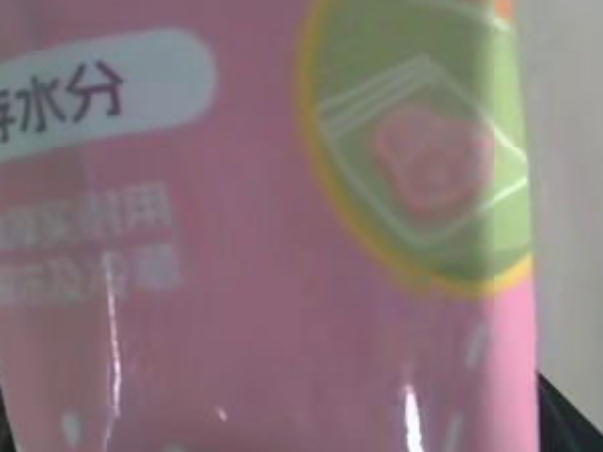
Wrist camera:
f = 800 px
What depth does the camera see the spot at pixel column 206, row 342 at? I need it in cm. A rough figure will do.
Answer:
6 centimeters.
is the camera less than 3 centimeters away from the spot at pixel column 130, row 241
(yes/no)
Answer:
No.
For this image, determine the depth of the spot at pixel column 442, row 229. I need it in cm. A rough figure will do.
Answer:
6 centimeters.
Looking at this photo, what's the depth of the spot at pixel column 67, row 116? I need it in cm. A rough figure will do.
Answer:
6 centimeters.
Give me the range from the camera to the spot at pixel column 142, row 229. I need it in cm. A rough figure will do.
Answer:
6 centimeters.
